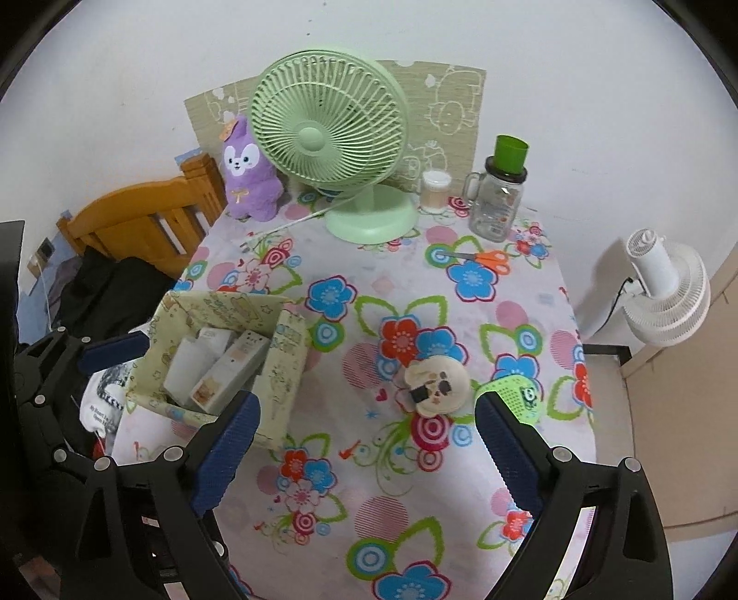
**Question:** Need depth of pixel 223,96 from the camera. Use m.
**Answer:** approx. 0.386 m

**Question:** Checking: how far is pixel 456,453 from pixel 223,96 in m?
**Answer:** approx. 0.716 m

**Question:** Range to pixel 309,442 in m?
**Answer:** approx. 0.304 m

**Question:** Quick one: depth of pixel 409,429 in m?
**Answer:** approx. 0.305 m

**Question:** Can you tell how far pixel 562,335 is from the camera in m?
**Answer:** approx. 0.352 m

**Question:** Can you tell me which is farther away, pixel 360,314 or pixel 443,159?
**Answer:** pixel 443,159

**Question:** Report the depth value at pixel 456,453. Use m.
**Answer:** approx. 0.285 m

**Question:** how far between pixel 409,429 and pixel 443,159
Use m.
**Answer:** approx. 0.485 m

